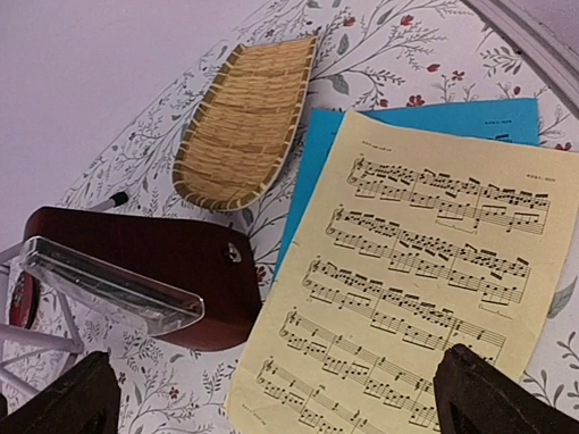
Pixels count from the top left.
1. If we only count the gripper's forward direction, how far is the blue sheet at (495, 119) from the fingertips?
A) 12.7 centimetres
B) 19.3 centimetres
B)
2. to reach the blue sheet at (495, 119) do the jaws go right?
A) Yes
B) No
A)
